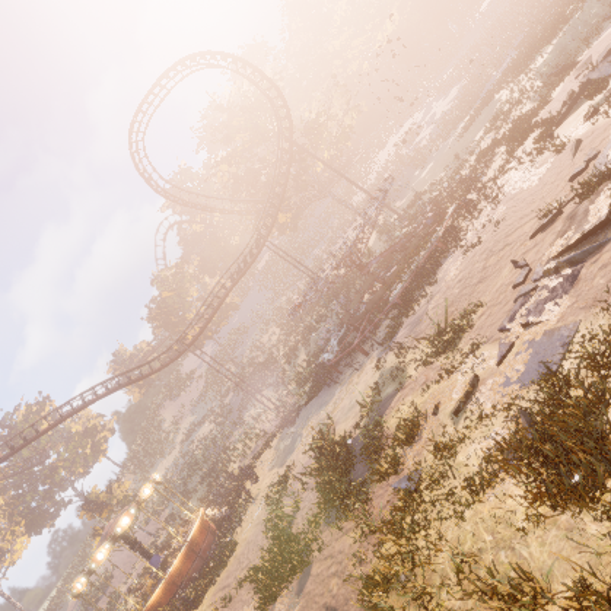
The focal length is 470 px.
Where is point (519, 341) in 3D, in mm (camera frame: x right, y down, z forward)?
(4951, 842, 11722)

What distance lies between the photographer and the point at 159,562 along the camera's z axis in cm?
2696

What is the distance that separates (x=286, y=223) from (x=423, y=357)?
1378 inches

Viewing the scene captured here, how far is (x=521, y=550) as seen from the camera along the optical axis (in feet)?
21.5

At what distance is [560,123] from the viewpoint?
2021cm

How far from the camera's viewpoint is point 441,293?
18.5m

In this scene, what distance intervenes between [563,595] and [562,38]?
3050cm

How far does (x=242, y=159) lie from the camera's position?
45697mm

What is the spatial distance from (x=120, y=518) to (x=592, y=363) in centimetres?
2409

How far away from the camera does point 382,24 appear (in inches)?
2680

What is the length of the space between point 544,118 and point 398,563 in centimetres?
2034

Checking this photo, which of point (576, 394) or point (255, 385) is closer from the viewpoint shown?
point (576, 394)

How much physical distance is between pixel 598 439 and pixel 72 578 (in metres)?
70.3

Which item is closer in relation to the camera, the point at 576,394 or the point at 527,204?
the point at 576,394

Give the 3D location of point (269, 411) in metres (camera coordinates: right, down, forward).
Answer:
(-3.17, 8.65, 38.13)

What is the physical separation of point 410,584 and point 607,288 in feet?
22.1

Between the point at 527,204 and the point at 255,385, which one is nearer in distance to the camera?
the point at 527,204

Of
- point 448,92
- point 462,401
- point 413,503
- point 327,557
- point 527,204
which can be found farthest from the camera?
point 448,92

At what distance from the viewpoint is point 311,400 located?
28.5m

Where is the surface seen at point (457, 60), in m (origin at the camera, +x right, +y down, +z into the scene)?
(20.58, -34.15, 67.57)

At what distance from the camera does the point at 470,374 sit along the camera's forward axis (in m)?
12.3

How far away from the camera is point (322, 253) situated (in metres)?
62.3

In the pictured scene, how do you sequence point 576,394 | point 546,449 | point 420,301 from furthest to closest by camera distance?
point 420,301
point 576,394
point 546,449
